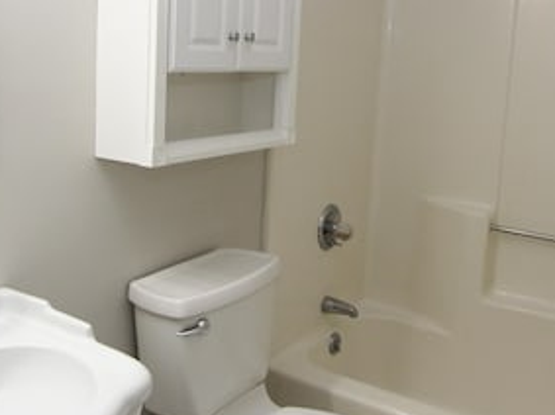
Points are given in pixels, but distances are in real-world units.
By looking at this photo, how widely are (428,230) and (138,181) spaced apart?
137 centimetres

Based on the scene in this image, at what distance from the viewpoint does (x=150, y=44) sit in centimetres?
140

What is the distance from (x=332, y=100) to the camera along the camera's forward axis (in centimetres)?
239

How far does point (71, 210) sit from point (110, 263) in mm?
188

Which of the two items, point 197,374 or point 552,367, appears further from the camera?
point 552,367

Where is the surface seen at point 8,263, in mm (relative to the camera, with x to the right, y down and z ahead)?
(-552, 110, 1407)

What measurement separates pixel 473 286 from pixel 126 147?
1.58 m

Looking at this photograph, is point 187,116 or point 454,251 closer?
point 187,116

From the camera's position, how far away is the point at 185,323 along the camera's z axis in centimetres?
164

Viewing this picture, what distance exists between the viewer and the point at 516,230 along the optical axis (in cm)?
252

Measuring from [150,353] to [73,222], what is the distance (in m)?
0.39

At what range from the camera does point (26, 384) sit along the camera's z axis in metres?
1.28

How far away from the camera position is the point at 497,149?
8.21 feet

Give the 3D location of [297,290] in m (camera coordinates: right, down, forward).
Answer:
(0.07, 0.28, 2.36)

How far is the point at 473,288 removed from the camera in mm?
2571

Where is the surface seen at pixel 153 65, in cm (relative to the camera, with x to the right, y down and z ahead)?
(-26, -30, 141)

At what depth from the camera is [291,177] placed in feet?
7.35

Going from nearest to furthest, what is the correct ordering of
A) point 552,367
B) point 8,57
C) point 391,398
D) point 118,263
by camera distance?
point 8,57 → point 118,263 → point 391,398 → point 552,367

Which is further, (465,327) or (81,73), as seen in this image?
(465,327)

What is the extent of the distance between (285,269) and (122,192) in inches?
31.1

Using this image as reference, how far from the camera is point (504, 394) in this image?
2539 millimetres

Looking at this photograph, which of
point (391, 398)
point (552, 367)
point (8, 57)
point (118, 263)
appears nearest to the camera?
point (8, 57)

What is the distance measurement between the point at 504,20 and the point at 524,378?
1.32 metres
